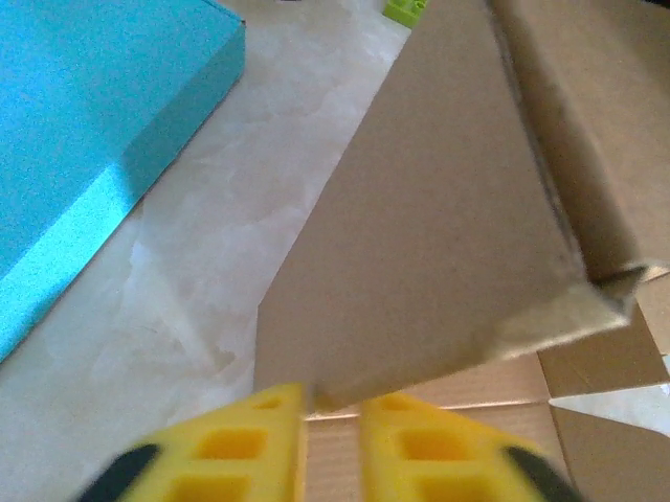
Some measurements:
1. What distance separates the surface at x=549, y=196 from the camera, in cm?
4.3 cm.
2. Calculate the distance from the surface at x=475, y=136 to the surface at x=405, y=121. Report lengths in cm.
2.3 cm.
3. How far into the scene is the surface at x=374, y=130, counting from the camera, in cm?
9.0 cm.
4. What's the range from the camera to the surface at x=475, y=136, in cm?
5.5 cm.
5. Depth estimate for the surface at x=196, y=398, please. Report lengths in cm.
15.7 cm.
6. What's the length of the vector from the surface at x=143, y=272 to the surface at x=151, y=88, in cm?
7.8 cm.
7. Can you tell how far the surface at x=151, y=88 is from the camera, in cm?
17.4 cm.
